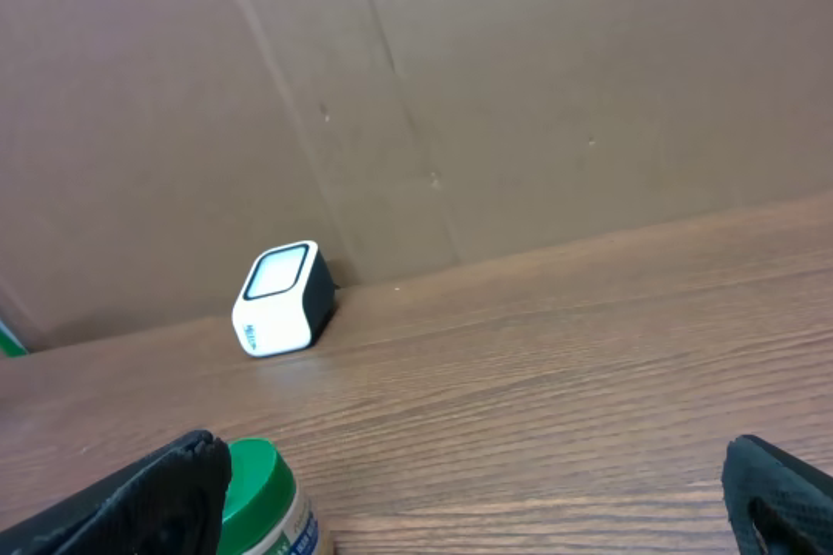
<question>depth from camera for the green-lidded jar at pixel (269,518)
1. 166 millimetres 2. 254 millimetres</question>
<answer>2.</answer>
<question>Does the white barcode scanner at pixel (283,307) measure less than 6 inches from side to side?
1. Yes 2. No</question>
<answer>1.</answer>
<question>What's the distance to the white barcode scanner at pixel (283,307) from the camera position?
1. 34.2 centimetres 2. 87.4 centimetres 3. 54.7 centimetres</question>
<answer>3.</answer>
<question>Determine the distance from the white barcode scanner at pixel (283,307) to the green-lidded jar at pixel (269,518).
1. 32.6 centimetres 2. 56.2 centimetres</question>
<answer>1.</answer>
